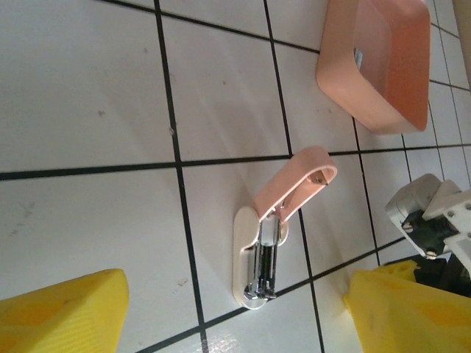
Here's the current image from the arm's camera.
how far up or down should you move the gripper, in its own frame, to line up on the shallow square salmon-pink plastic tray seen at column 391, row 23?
Up: 8.5 centimeters
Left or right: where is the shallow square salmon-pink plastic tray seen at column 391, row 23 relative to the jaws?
Right
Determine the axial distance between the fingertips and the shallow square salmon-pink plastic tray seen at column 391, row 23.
34.3 centimeters
